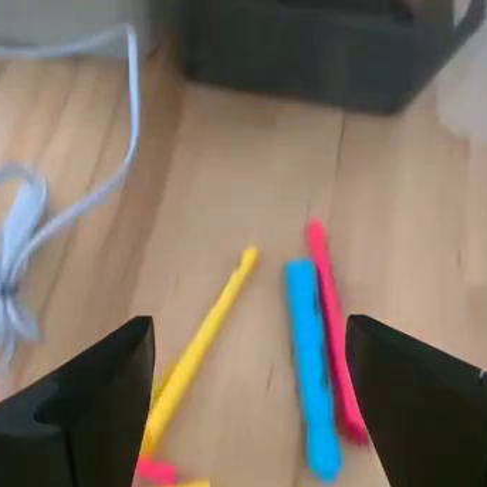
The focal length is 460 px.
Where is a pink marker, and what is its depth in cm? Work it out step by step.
Location: (332, 313)
Edge pixels: (311, 222), (355, 442)
Size in pixels = sqrt((355 - 311)^2 + (442 - 222)^2) = 224 px
Actual size ≈ 13.3 cm
Distance = focal length * actual size / size in pixels = 460 * 13.3 / 224 = 27.3 cm
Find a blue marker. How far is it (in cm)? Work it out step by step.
Location: (308, 331)
Edge pixels: (297, 260), (327, 482)
Size in pixels = sqrt((327 - 297)^2 + (482 - 260)^2) = 224 px
Actual size ≈ 12.2 cm
Distance = focal length * actual size / size in pixels = 460 * 12.2 / 224 = 25.1 cm
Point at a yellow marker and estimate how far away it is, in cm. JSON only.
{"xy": [175, 385], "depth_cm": 25.7}
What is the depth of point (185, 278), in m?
0.29
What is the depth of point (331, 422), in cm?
24.6
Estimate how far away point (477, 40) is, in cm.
36.2
